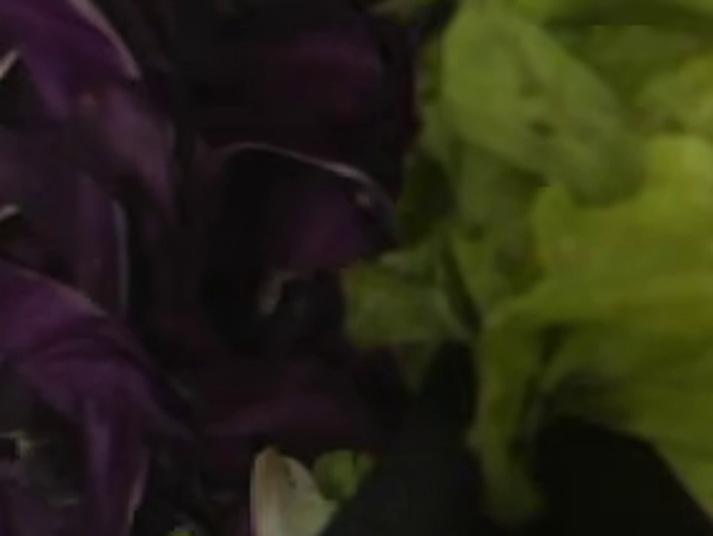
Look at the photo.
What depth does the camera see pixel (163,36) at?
about 17 centimetres
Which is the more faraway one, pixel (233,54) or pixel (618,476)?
pixel (233,54)
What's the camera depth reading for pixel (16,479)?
about 20 centimetres
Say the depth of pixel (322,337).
about 19 centimetres
